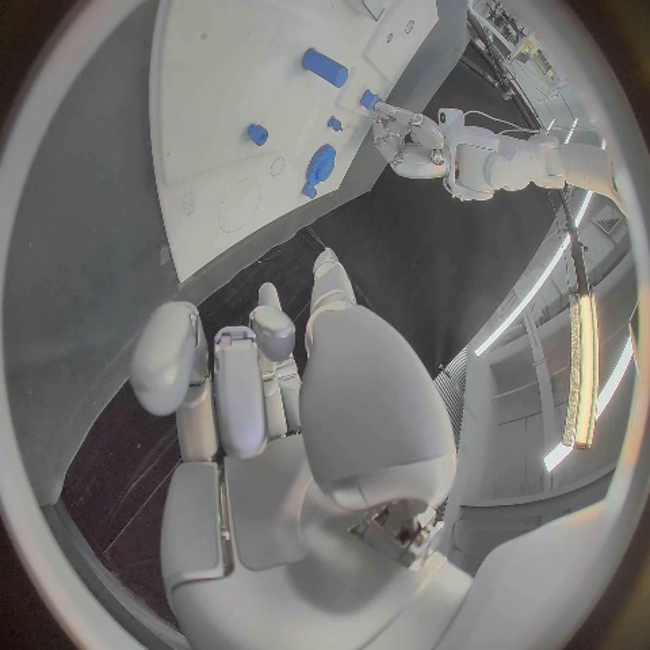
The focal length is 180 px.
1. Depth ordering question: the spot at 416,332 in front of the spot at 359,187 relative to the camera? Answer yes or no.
no
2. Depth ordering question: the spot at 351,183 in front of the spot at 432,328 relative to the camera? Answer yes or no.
yes
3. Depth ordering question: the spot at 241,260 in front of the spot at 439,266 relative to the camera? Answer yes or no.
yes
